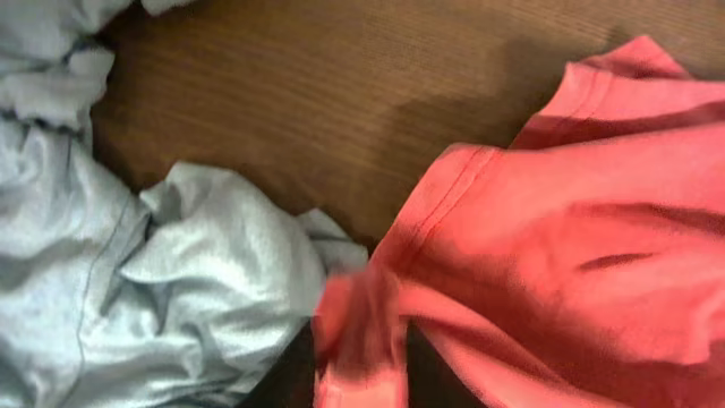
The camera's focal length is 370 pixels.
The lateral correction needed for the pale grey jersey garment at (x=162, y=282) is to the left.
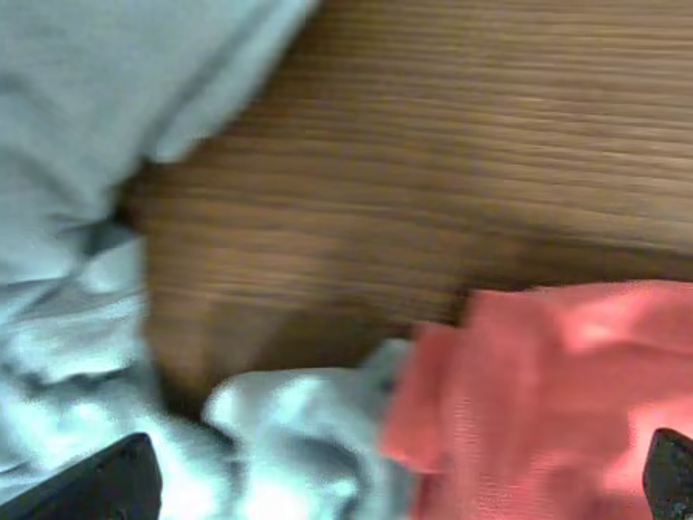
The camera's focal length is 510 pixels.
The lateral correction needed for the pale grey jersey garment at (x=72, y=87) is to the left.
